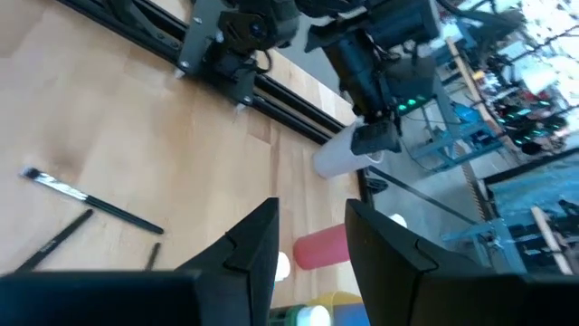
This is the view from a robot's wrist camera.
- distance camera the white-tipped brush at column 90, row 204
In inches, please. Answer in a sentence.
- The white-tipped brush at column 90, row 204 sits about 11.2 in away.
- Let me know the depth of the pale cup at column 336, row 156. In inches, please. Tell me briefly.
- 20.4 in.
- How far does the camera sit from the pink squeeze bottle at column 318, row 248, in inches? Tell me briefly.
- Close to 15.8 in.
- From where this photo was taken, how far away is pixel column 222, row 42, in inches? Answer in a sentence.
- I'd estimate 16.5 in.
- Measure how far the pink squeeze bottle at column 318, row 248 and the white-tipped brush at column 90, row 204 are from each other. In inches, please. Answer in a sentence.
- It comes to 10.8 in.
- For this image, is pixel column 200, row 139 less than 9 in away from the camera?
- no
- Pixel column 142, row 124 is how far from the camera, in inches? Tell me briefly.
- Around 14.0 in.
